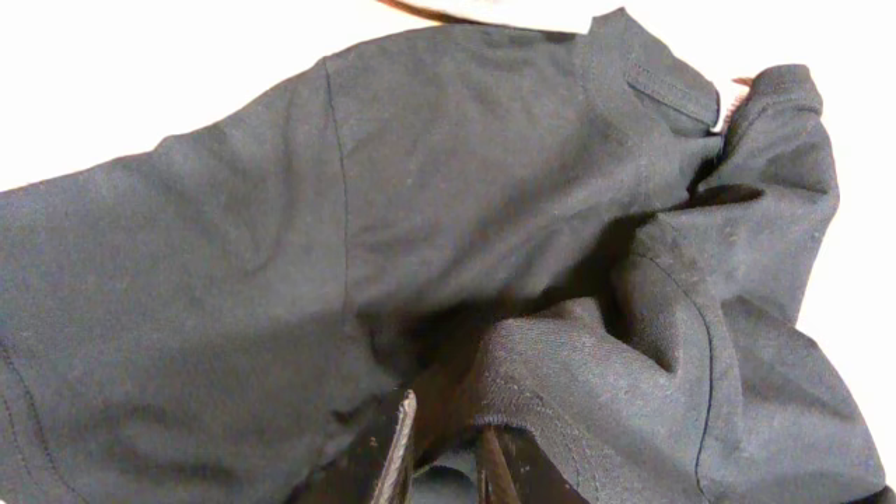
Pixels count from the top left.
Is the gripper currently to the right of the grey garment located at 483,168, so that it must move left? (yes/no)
No.
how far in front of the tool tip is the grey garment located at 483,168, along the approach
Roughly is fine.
Approximately 6 inches.
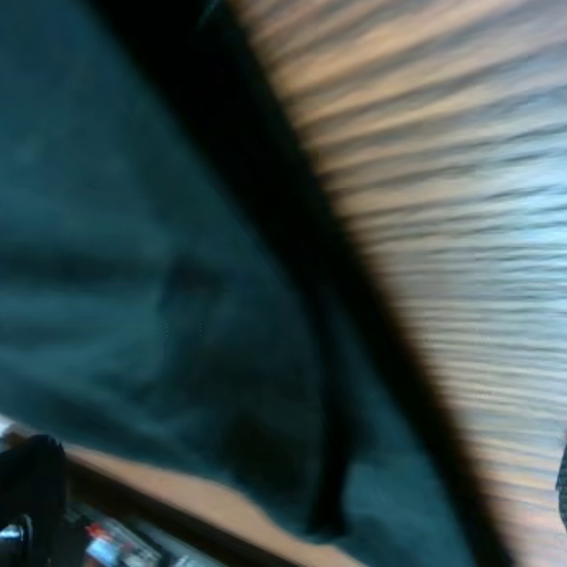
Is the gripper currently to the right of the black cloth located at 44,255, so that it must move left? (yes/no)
Yes.
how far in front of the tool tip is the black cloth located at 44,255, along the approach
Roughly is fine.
Approximately 2 inches.
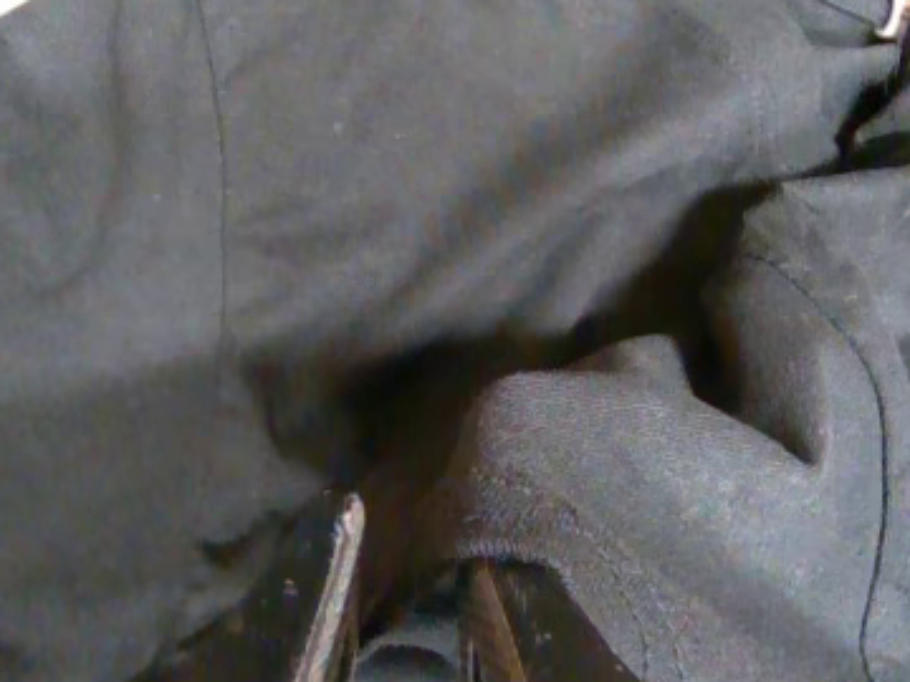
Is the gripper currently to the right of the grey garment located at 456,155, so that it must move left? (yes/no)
No.
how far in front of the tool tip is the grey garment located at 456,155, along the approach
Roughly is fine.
Approximately 5 inches.
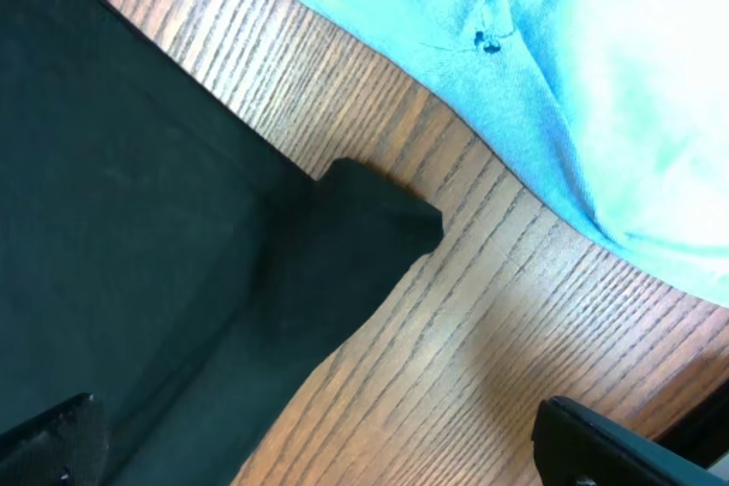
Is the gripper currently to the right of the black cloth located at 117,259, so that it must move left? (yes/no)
Yes.
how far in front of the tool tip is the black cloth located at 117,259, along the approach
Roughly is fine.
Approximately 5 inches.
